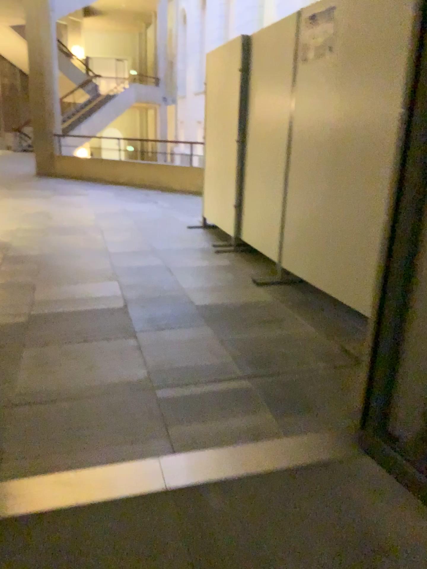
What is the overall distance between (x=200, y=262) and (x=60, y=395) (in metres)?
2.33

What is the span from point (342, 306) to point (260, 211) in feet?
4.40

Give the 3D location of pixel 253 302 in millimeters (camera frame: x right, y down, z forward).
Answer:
(285, 168, 3332)

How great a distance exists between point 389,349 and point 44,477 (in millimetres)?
1253

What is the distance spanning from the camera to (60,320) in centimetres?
292

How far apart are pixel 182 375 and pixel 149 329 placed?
596 mm

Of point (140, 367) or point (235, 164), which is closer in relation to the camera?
point (140, 367)

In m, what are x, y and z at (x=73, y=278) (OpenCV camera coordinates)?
(-1.08, 0.00, 3.72)

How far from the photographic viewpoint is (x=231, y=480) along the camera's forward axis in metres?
1.63

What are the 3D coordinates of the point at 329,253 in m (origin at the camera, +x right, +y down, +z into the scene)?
(0.75, -0.16, 3.09)

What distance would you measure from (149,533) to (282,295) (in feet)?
7.55

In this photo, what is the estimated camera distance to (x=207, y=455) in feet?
5.61

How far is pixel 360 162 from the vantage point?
8.85 ft

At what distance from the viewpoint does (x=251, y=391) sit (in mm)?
2182

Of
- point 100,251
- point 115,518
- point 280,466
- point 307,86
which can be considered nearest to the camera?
point 115,518

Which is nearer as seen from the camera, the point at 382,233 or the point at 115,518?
the point at 115,518

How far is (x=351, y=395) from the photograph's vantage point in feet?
7.07

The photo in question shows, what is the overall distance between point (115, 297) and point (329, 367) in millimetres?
1580

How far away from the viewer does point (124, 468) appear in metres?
1.65

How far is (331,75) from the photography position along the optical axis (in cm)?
292

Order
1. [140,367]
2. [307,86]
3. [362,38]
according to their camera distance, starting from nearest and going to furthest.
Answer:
[140,367], [362,38], [307,86]

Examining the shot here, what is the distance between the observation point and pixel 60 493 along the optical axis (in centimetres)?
157

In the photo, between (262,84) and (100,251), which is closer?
(262,84)
